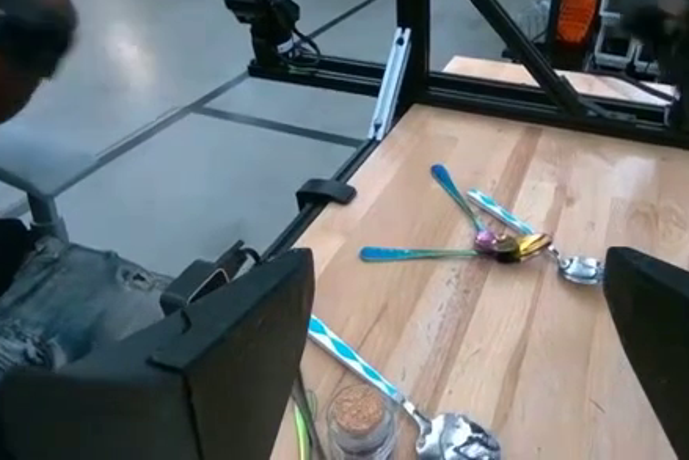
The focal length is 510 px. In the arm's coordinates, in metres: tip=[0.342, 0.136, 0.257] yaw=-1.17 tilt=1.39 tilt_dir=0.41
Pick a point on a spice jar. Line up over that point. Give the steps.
Spice jar: at (360, 413)
Going straight down, the gripper lands: below the image
Offset right in the image ~ -0.045 m
Offset up in the image ~ 0.095 m
Image right, in the arm's axes = (cos(yaw), sin(yaw)) = (cos(-1.17), sin(-1.17)) = (0.390, -0.921)
Image up, in the arm's axes = (-sin(yaw), cos(yaw)) = (0.921, 0.390)
Move = offset right * image right + offset up * image up = -0.045 * (0.390, -0.921) + 0.095 * (0.921, 0.390) = (0.070, 0.078) m
New position = tip + move = (0.342, 0.136) + (0.070, 0.078) = (0.412, 0.214) m
Distance to move = sqrt(0.070**2 + 0.078**2) = 0.105 m
Lined up before moving (within 0.02 m)? 0.105 >= 0.02, so no
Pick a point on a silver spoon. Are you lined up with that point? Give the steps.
Silver spoon: at (460, 437)
Going straight down, the gripper lands: below the image
Offset right in the image ~ 0.013 m
Offset up in the image ~ 0.103 m
Image right, in the arm's axes = (cos(yaw), sin(yaw)) = (cos(-1.17), sin(-1.17)) = (0.390, -0.921)
Image up, in the arm's axes = (-sin(yaw), cos(yaw)) = (0.921, 0.390)
Move = offset right * image right + offset up * image up = 0.013 * (0.390, -0.921) + 0.103 * (0.921, 0.390) = (0.100, 0.028) m
New position = tip + move = (0.342, 0.136) + (0.100, 0.028) = (0.442, 0.164) m
Distance to move = sqrt(0.100**2 + 0.028**2) = 0.104 m
Lined up (within 0.02 m)? 0.104 >= 0.02, so no
